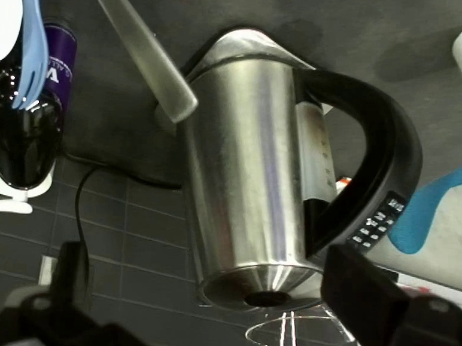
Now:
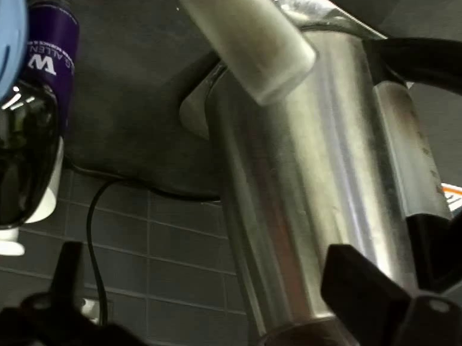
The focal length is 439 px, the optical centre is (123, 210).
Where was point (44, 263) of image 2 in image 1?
[41, 232]
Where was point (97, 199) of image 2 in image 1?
[84, 182]
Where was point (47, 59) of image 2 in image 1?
[52, 70]
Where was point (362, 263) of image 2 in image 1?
on the gripper
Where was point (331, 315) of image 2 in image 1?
[250, 264]
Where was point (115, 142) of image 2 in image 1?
[101, 135]
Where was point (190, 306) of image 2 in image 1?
[156, 274]
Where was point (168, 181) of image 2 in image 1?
[144, 170]
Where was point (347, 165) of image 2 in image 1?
[270, 162]
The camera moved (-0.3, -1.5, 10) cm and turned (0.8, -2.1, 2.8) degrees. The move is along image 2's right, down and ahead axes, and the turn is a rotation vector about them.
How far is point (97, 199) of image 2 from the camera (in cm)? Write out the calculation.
Same point in image 1: (84, 182)
Lens distortion: small
Corrected for the turn = (84, 182) rotated by (-0.8, 2.1, -2.8) degrees = (99, 190)
Disparity in y = 190 - 199 = -9 px, too small to triangulate
Depth ≈ 49.3 cm
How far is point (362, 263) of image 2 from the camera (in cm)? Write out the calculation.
Same point in image 1: it moves with the camera, so can't triangulate
Depth ≈ 13.9 cm
